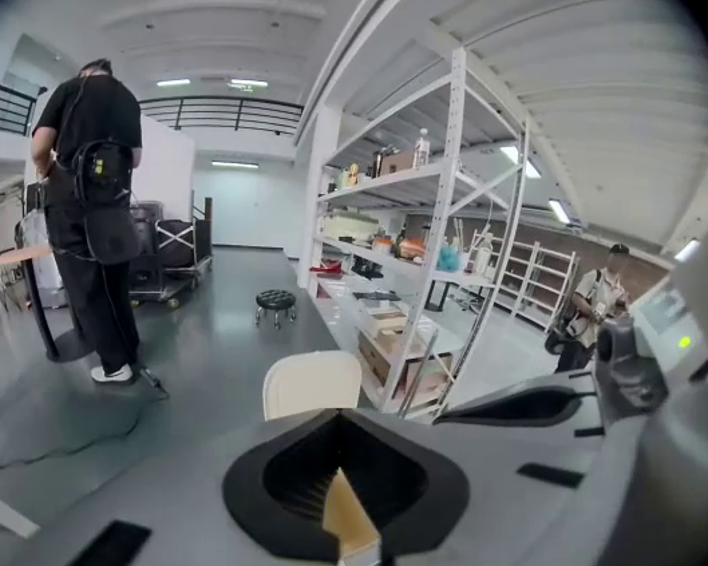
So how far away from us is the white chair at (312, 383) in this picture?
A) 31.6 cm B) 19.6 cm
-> A) 31.6 cm
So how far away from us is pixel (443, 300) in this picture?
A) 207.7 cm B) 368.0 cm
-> B) 368.0 cm
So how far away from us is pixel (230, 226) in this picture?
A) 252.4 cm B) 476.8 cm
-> B) 476.8 cm
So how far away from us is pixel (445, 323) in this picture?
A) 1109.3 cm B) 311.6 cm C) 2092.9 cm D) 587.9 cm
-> B) 311.6 cm
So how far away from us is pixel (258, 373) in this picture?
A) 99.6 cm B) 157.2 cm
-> A) 99.6 cm
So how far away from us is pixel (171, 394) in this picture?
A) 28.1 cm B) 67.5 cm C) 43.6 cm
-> B) 67.5 cm
